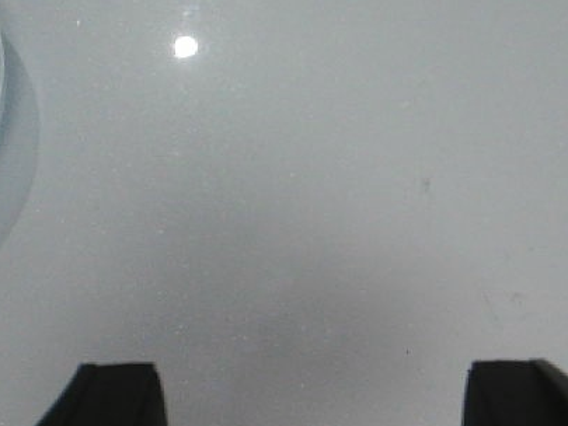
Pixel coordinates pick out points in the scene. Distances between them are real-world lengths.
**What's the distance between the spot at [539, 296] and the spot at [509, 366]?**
Approximately 20.4 cm.

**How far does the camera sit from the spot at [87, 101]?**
Roughly 33.2 cm from the viewpoint.

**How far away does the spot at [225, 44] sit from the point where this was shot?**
About 33.8 cm from the camera.

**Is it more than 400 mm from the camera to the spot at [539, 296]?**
no

